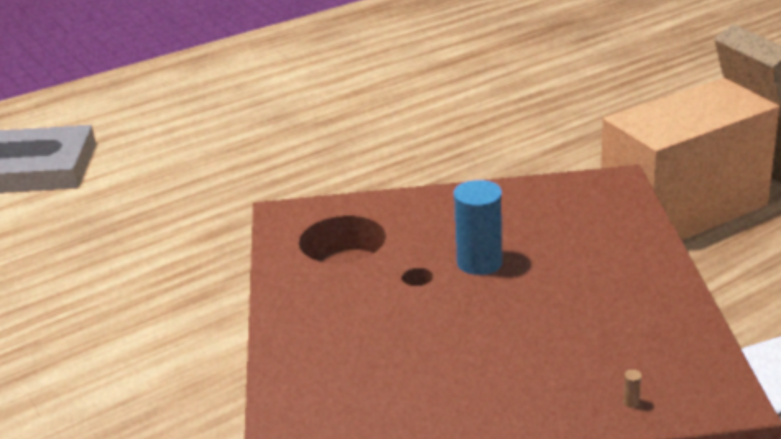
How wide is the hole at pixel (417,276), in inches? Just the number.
0.5
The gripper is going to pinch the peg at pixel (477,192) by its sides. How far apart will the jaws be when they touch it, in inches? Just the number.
0.7
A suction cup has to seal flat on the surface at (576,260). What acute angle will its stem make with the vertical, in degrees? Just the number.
0
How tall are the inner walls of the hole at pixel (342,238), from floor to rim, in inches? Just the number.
0.7
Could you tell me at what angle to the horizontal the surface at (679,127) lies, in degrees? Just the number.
0
